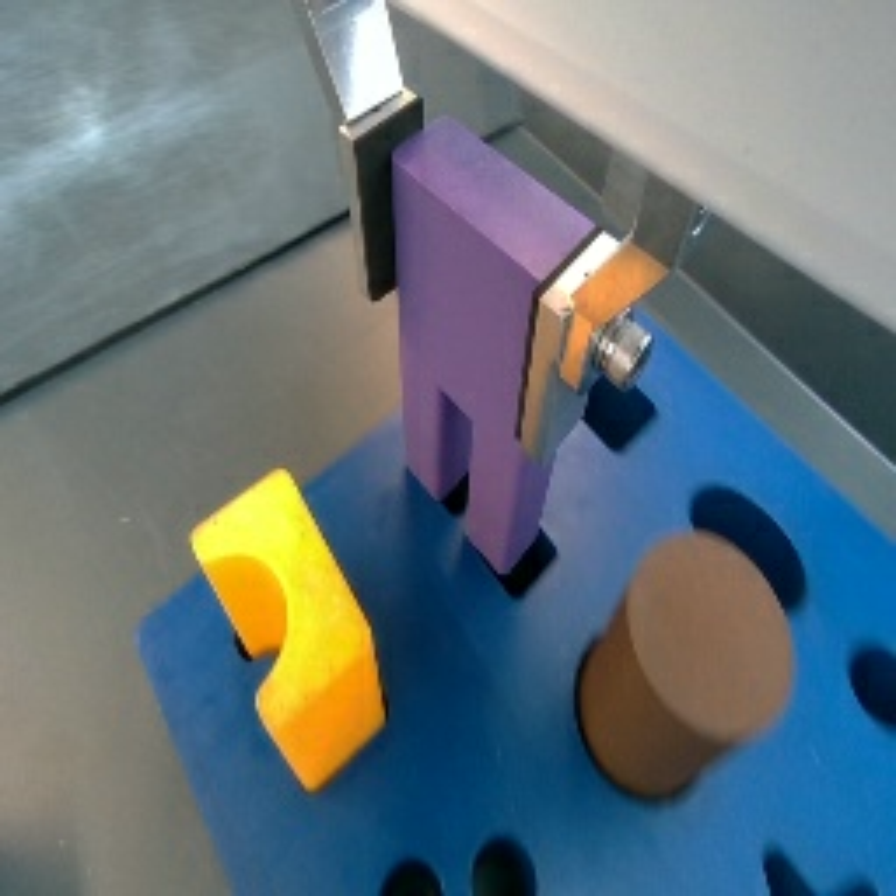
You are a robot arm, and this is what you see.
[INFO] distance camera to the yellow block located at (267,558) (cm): 14.0
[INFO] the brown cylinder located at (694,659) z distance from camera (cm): 13.0
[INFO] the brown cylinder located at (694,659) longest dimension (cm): 6.4
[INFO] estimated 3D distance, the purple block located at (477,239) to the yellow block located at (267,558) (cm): 7.9
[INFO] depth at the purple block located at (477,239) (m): 0.120
